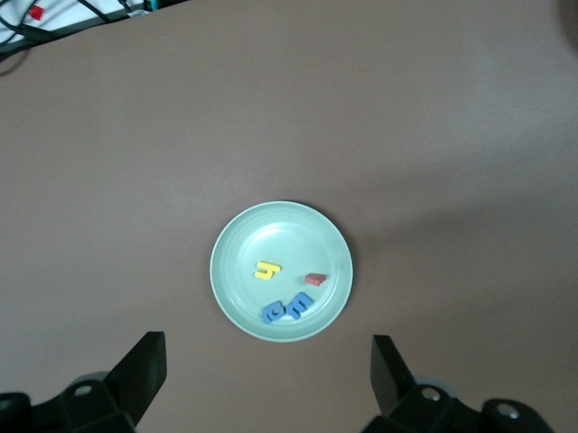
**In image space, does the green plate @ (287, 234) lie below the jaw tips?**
No.

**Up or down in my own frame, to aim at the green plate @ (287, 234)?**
Up, toward the green plate.

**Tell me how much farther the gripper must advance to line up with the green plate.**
340 mm forward.

